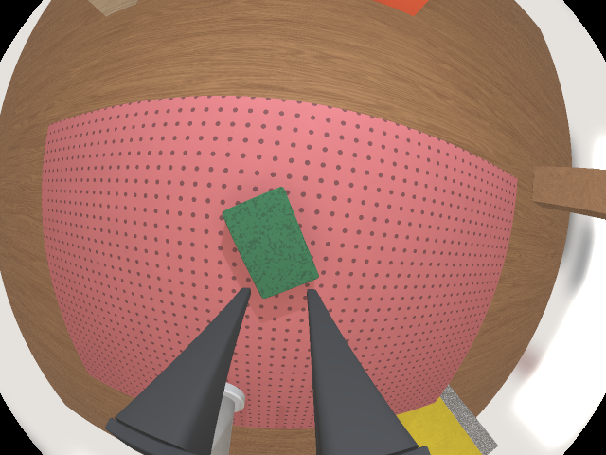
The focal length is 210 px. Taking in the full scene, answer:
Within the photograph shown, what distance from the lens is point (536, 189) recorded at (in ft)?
3.928

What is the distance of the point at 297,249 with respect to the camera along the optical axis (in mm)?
237

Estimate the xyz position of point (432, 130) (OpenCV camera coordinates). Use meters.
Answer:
(0.788, -0.591, 1.053)

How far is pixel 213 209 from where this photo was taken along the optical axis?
24.5cm

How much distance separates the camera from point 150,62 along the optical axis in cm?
79.7

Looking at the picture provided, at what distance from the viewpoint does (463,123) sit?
106.4 cm

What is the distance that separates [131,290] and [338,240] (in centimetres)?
32.4

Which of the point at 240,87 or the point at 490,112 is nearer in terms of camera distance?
the point at 240,87

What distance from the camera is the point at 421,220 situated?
10.88 inches

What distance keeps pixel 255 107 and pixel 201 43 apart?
4.012ft

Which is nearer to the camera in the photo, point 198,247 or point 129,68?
point 198,247

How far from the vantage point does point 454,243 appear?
0.291 m

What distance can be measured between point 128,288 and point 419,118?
1453 mm

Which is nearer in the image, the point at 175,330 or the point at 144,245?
the point at 144,245

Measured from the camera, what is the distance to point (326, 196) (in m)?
0.257

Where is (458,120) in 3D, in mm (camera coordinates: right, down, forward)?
(1051, -719, 1057)

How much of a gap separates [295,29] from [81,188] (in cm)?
129.7
